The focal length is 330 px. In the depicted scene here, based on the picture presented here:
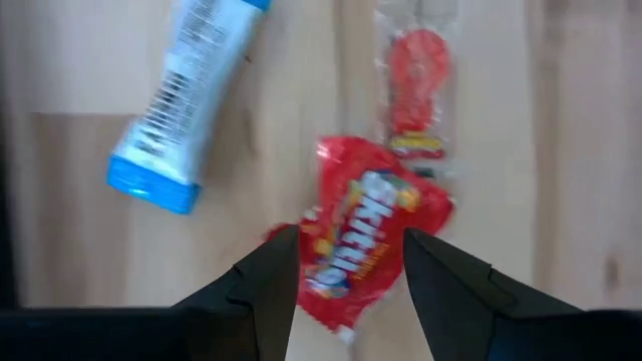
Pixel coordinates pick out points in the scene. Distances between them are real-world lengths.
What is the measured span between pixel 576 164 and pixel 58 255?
0.237 metres

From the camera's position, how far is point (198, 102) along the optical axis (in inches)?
4.56

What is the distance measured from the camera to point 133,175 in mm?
118

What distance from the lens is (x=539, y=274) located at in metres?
0.163

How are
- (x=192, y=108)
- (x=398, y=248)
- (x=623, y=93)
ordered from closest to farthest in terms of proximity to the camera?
(x=192, y=108) < (x=398, y=248) < (x=623, y=93)

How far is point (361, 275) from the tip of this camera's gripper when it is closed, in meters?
0.031

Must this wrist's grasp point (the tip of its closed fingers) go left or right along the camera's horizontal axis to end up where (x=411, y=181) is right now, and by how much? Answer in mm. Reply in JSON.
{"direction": "right", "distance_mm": 27}

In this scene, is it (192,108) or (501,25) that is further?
(501,25)

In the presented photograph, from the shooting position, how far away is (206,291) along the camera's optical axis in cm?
6.4

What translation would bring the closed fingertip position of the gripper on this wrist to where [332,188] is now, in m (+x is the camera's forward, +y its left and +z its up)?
(0.019, 0.007, 0.017)

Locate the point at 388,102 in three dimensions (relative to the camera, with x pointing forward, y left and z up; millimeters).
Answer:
(142, -28, 35)

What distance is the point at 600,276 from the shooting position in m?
0.169

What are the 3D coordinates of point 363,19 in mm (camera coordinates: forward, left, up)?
(138, -17, 70)

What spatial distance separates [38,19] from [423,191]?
162mm

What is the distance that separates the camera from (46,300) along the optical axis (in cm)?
12.8

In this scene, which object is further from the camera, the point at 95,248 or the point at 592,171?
the point at 592,171

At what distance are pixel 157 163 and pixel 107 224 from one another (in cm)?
3.8

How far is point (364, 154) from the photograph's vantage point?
13.2 cm

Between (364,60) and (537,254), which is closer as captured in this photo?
(364,60)

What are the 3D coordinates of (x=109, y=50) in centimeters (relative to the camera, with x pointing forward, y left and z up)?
(12.4, 8.2, 5.1)

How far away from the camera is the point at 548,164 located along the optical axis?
0.519 ft

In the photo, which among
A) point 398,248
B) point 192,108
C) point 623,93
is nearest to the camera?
point 192,108

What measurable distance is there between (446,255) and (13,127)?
0.518ft

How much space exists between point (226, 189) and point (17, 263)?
0.084 metres

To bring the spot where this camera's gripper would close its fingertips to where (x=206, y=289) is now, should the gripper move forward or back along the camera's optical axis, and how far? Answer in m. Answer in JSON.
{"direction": "back", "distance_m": 0.045}

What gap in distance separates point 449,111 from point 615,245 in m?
0.117

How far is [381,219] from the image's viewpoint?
12.8cm
